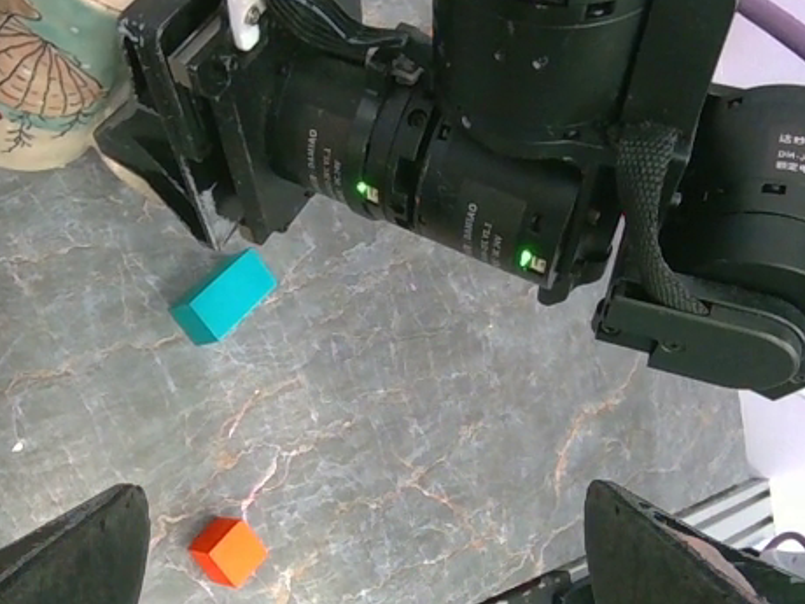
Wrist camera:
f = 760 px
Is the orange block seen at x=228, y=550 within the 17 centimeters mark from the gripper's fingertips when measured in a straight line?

nope

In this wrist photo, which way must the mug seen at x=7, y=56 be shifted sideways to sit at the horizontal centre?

right

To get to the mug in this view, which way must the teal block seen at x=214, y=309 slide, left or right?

left

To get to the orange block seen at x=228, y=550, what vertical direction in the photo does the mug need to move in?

down

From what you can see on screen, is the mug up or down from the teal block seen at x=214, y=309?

up

